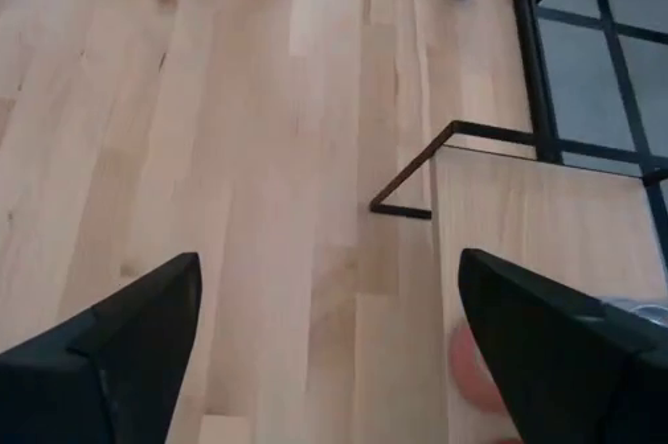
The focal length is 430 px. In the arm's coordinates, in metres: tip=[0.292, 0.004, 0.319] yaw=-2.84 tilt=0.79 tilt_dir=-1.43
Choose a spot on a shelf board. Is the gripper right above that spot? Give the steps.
Shelf board: at (528, 234)
Spot straight below the gripper: (244, 363)
Offset right in the image ≈ 0.208 m
Offset up in the image ≈ 0.089 m
Image right, in the arm's axes = (cos(yaw), sin(yaw)) = (cos(-2.84), sin(-2.84)) = (-0.955, -0.297)
Image up, in the arm's axes = (-sin(yaw), cos(yaw)) = (0.297, -0.955)
Move = offset right * image right + offset up * image up = 0.208 * (-0.955, -0.297) + 0.089 * (0.297, -0.955) = (-0.172, -0.147) m
Goal = tip + move = (0.292, 0.004) + (-0.172, -0.147) = (0.120, -0.143) m
Distance to move = sqrt((-0.172)^2 + (-0.147)^2) = 0.226 m
Lined up (within 0.02 m)? 0.226 >= 0.02, so no
